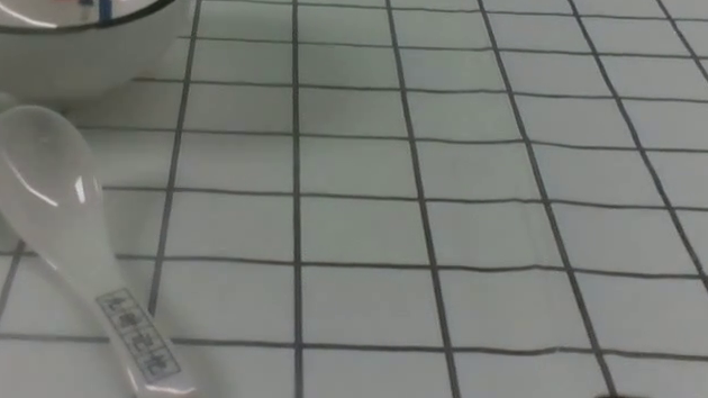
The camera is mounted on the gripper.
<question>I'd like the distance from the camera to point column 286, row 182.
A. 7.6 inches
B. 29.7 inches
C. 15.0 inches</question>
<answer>C</answer>
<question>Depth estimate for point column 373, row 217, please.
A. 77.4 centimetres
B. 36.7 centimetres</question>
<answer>B</answer>
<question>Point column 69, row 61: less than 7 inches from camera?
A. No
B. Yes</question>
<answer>A</answer>
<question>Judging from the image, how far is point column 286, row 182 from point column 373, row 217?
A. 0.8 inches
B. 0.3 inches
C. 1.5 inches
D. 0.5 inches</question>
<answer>C</answer>
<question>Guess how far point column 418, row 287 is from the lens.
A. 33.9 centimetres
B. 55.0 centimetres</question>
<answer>A</answer>
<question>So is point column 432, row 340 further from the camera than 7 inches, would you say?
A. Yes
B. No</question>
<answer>A</answer>
